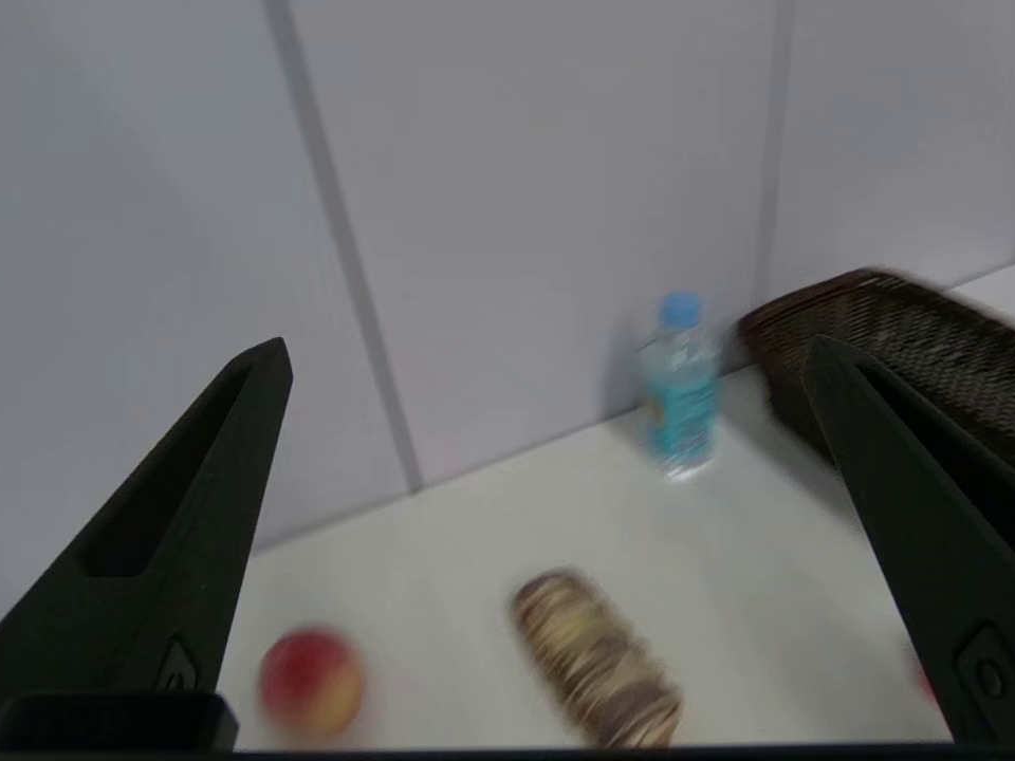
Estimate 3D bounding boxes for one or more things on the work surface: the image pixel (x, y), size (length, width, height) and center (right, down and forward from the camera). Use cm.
- red object: [311, 679], [6.0, 5.5, 6.8], [-13.1, 22.0, 47.1] cm

